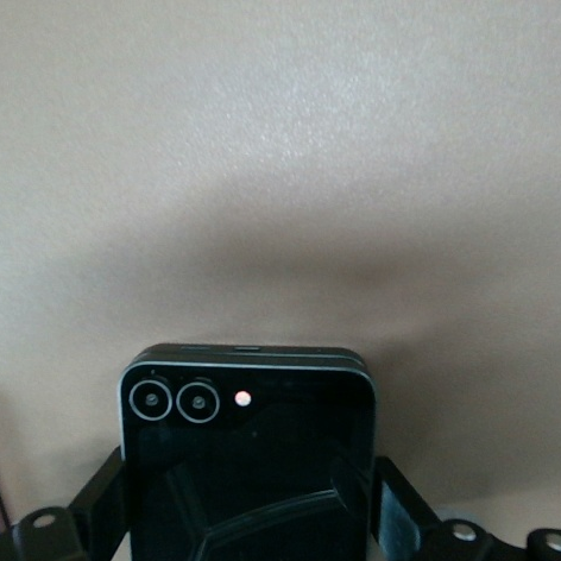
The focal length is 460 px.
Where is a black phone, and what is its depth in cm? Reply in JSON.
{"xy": [247, 440], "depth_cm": 13.0}
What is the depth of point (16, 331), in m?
0.141
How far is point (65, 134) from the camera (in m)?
0.128
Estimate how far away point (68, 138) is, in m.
0.128
